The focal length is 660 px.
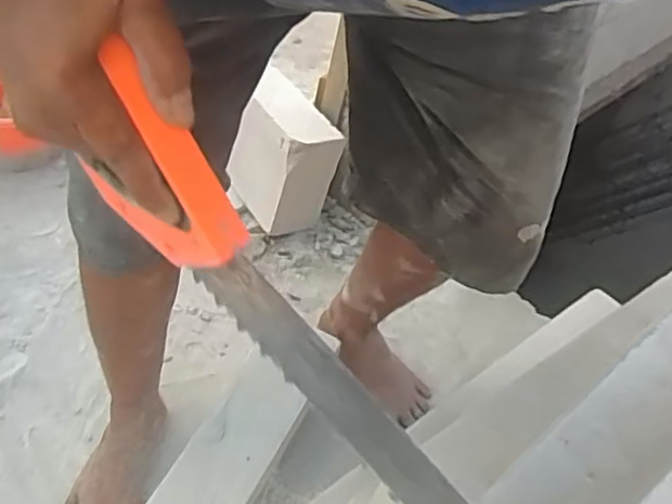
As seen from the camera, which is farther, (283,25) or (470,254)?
(470,254)

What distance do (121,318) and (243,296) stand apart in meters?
0.41

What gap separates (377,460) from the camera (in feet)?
1.10

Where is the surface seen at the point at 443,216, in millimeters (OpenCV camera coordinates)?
(96, -33, 649)

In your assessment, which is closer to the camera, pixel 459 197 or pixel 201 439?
pixel 459 197

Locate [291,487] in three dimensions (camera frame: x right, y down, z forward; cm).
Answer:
(-6.6, 32.5, 91.2)

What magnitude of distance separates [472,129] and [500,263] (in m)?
0.15

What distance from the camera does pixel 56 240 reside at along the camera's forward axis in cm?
114.5

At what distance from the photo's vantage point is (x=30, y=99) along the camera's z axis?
282mm

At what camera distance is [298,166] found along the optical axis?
109.9 cm

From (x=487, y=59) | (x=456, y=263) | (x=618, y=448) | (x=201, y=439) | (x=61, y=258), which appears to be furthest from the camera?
(x=61, y=258)

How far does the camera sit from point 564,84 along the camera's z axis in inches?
22.43

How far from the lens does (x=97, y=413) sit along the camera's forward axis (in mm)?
942

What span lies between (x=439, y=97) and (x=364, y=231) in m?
0.69

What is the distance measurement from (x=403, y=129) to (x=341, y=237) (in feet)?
1.99

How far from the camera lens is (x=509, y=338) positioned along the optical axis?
1.18m

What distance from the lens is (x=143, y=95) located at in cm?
29.5

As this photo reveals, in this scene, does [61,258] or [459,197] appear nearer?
[459,197]

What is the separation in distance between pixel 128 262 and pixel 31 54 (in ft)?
1.10

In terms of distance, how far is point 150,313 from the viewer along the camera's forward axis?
71.2 centimetres

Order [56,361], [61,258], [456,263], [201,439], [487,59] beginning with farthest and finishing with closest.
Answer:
[61,258] > [56,361] > [201,439] > [456,263] > [487,59]

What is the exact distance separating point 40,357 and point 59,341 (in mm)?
37

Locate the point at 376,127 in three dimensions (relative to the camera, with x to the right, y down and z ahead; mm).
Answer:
(36, -124, 677)
